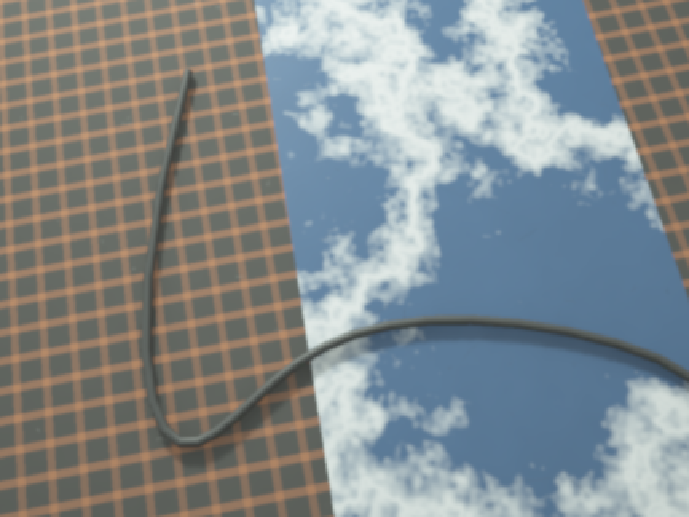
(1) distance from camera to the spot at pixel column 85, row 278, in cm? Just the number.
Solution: 39.5
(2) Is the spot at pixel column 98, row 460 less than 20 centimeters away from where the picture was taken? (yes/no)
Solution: no
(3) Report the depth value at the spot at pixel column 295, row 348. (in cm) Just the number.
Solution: 38.1
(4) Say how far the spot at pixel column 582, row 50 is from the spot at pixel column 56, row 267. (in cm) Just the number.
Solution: 37.4
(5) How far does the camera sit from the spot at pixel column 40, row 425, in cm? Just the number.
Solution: 36.7
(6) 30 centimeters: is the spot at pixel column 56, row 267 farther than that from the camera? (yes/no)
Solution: yes
